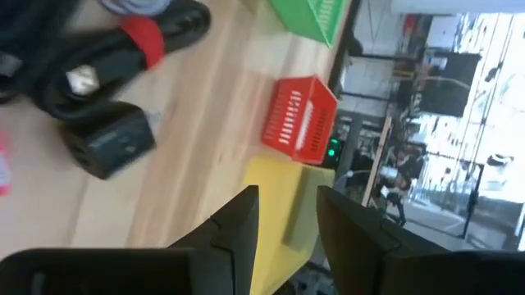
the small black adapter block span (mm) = 46
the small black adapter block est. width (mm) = 33
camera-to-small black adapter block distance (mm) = 145
